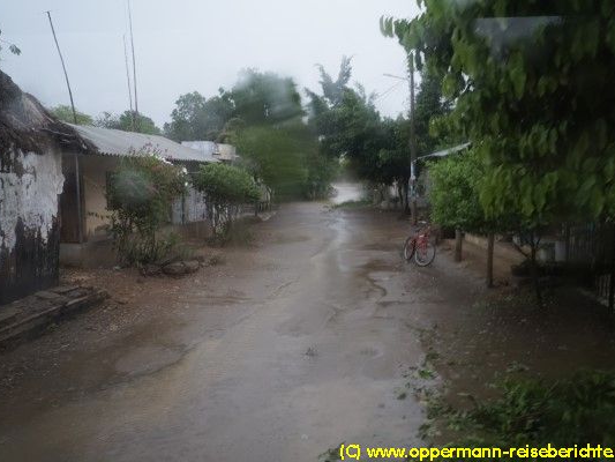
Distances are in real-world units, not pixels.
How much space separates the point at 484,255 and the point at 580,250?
493cm

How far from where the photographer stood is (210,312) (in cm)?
871

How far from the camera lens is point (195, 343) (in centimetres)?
706

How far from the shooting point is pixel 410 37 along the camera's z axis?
9.23 feet

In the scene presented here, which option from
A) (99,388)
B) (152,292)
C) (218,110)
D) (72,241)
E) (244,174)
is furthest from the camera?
(218,110)

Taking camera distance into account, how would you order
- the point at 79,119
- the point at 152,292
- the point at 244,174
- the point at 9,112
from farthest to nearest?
the point at 79,119 → the point at 244,174 → the point at 152,292 → the point at 9,112

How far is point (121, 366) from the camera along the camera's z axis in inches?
246

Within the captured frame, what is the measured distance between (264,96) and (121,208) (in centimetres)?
383

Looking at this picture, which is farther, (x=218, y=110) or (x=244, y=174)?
(x=218, y=110)

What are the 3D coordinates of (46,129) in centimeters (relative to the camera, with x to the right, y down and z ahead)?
(-432, -167, 907)

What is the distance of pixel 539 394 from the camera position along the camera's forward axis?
3.95m

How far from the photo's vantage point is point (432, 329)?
7418mm

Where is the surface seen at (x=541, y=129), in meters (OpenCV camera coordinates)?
(1.11, -0.48, 2.58)

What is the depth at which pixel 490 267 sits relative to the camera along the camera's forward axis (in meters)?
9.81

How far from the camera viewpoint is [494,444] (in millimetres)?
3478

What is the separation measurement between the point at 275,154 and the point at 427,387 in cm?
482

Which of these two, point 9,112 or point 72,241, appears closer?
point 9,112

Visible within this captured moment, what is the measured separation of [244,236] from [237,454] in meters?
13.1

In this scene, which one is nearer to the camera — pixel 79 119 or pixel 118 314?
pixel 118 314

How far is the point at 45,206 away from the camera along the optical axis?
922cm

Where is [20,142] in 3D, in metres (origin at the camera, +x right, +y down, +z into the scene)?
(-4.20, -1.29, 8.01)

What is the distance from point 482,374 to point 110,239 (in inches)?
382

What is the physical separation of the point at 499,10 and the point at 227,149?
2695 centimetres
